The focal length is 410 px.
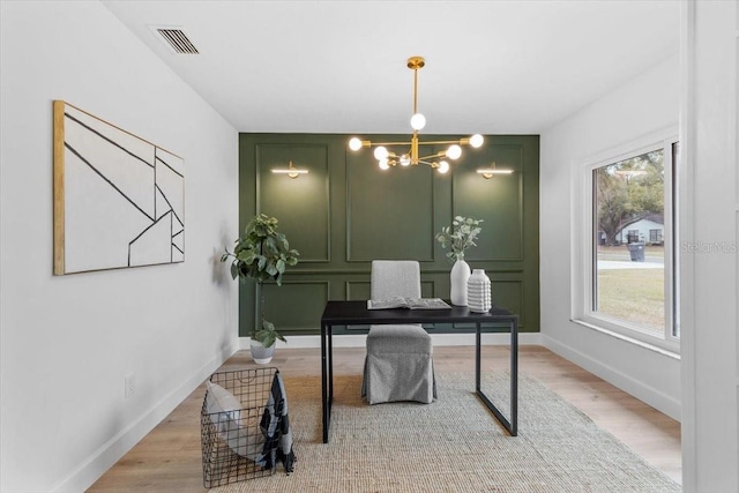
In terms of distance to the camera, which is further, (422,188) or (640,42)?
(422,188)

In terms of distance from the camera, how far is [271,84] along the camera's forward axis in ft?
10.7

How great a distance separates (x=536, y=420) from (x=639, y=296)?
147 centimetres

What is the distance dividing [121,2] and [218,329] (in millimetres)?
2829

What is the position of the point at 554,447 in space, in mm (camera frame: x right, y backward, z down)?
(1082, -2393, 1173)

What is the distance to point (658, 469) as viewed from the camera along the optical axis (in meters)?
2.16

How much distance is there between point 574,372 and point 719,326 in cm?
308

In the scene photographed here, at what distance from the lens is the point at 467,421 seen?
8.95ft

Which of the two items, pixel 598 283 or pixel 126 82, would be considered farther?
pixel 598 283

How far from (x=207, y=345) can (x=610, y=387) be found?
3489 millimetres

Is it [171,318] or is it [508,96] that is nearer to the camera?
[171,318]

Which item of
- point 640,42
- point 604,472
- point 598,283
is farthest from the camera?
point 598,283

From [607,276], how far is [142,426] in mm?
3927

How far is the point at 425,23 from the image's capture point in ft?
7.80

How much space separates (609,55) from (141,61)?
10.1 ft

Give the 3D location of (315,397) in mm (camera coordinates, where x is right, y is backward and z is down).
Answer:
(-420, -3203, 1182)

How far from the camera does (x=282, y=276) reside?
4.55 meters

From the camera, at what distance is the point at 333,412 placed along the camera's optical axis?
9.49 feet

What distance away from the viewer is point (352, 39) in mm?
2566

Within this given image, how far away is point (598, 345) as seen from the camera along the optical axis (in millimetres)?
3684

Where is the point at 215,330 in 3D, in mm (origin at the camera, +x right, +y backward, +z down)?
(-1484, -3945, 811)

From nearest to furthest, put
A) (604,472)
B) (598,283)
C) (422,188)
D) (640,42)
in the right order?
(604,472) < (640,42) < (598,283) < (422,188)

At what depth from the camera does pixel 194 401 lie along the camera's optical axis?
314 centimetres
